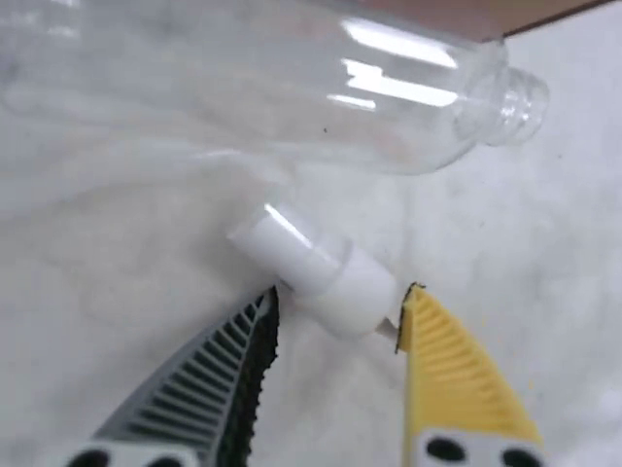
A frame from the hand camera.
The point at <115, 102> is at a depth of 11.2 centimetres.
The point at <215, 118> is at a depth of 12.0 centimetres.
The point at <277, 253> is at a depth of 11.8 centimetres.
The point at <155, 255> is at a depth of 11.8 centimetres.
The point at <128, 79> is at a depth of 11.2 centimetres.
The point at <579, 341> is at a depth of 16.8 centimetres.
